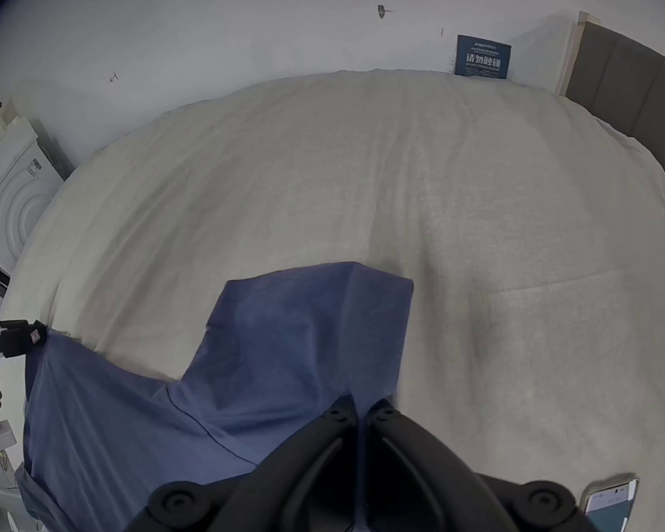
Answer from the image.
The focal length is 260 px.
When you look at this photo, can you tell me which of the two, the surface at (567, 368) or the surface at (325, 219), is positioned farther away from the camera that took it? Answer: the surface at (325, 219)
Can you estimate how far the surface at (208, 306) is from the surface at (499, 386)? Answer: 24.3 cm
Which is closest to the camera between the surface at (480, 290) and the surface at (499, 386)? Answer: the surface at (499, 386)
